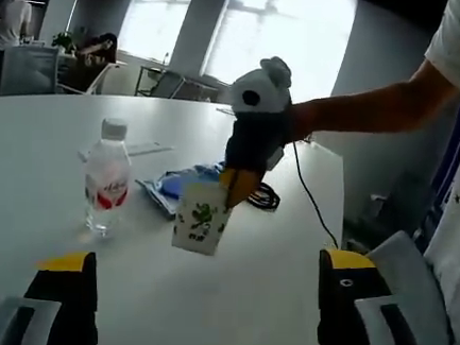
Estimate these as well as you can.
Operator: Which edge should a side-to-side scan start from, left or right, if the bottle at (107,179) is meant to come ahead of the cup?
Robot: left
Operator: Suppose I rotate this shot 90° counterclockwise to make it portrait. Will the bottle at (107,179) sit higher or lower in the frame than the cup?
Robot: lower
